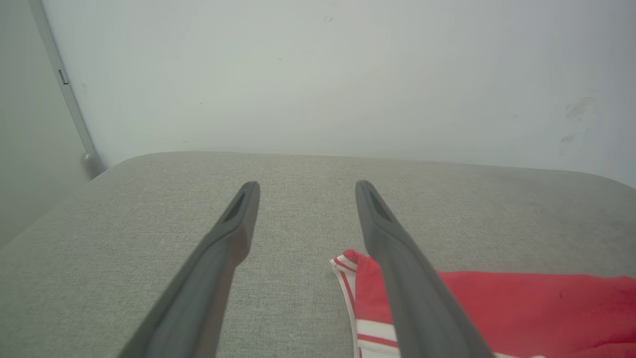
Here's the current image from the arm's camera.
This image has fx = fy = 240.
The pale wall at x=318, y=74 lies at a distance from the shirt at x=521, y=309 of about 56.4 cm.
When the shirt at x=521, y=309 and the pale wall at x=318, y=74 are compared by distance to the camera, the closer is the shirt.
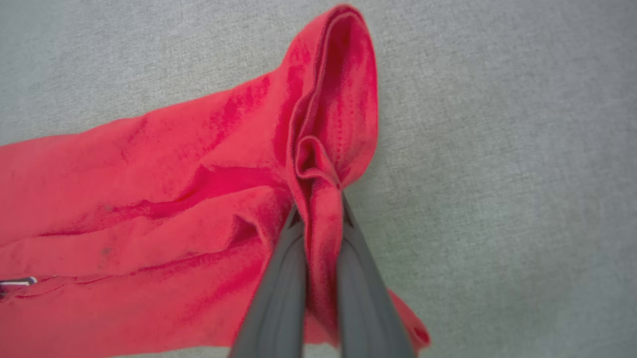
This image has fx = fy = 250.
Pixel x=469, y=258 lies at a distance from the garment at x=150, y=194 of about 18.3 cm.
